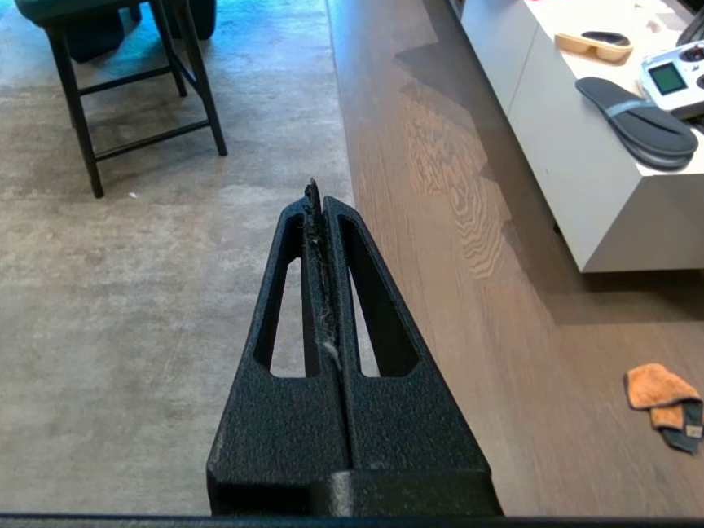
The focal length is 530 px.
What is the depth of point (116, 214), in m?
1.51
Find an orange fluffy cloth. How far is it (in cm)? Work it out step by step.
Pixel: (662, 394)
Endpoints: (651, 423), (690, 384)
Apparent size = √((690 - 651)² + (423 - 384)²) = 55 px
True size ≈ 10.8 cm
Depth = focal length × true size / apparent size = 530 × 10.8 / 55 = 104.1 cm
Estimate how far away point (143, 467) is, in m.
1.06
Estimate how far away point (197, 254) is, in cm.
140.7
